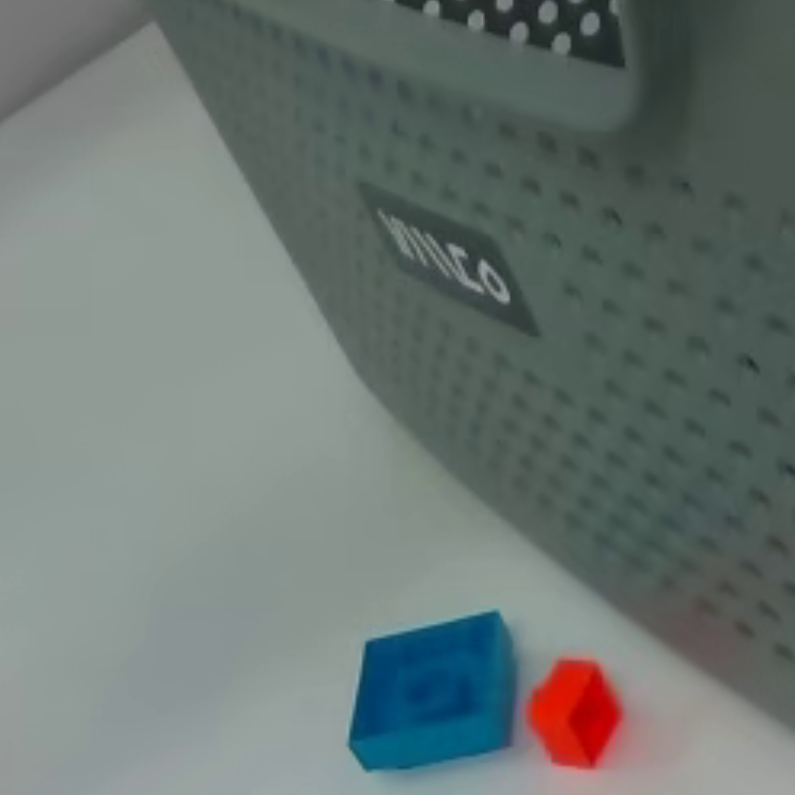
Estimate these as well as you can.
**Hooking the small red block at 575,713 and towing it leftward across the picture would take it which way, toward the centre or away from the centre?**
toward the centre

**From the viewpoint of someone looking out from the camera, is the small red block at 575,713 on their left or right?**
right

